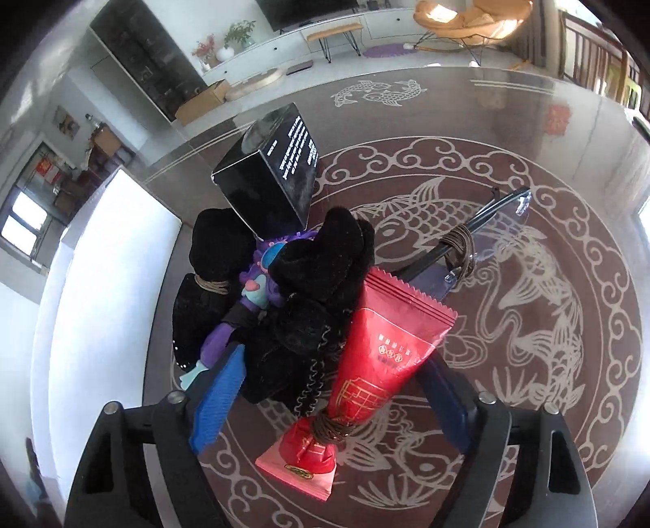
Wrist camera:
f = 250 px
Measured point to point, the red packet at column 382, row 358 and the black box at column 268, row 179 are 98 millimetres apart.
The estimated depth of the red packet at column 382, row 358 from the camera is 87 millimetres.
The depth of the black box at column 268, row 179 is 117 millimetres.
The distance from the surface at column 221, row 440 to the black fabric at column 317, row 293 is 118 millimetres.
